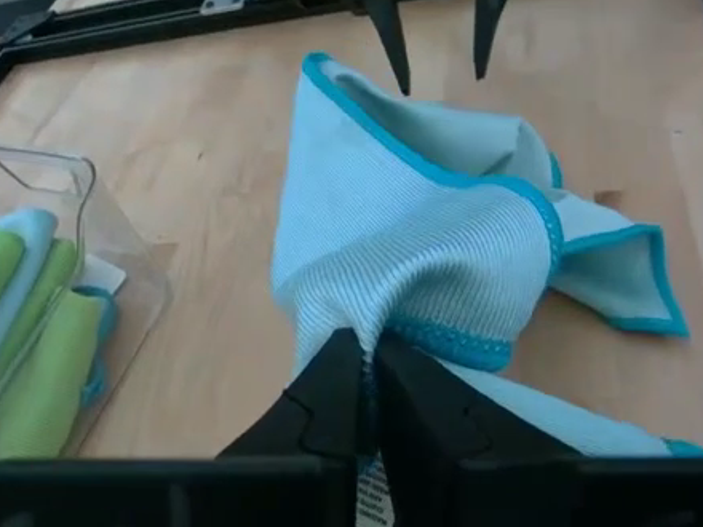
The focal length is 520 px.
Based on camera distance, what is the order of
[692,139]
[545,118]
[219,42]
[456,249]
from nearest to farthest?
[456,249] → [692,139] → [545,118] → [219,42]

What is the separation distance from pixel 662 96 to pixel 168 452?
15.32 inches

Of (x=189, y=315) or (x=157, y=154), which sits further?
(x=157, y=154)

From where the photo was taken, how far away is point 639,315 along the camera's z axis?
261mm

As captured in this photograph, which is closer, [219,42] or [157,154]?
[157,154]

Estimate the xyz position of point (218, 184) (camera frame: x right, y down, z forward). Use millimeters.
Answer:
(-107, -63, 407)

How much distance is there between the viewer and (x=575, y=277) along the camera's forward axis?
269mm

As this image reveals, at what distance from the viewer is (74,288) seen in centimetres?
32.5

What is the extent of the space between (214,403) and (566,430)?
23.6 cm

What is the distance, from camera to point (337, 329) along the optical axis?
105mm

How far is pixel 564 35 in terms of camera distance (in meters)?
0.418

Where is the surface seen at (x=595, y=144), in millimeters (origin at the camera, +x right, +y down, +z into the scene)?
(159, -78, 348)

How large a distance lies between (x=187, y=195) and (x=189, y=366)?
0.502 ft

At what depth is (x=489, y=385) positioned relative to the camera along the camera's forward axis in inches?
4.20

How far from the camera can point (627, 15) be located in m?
0.416

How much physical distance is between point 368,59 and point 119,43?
12.46 inches

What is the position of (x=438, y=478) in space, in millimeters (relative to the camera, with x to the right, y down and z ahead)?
(11, 27, 65)

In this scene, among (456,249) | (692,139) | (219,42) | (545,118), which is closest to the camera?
(456,249)

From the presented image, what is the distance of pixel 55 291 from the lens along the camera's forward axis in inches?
12.08

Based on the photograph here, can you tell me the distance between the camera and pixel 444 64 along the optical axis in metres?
0.431

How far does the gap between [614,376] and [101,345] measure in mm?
301

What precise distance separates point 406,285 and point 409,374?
0.028 metres

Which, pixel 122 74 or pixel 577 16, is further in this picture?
pixel 122 74
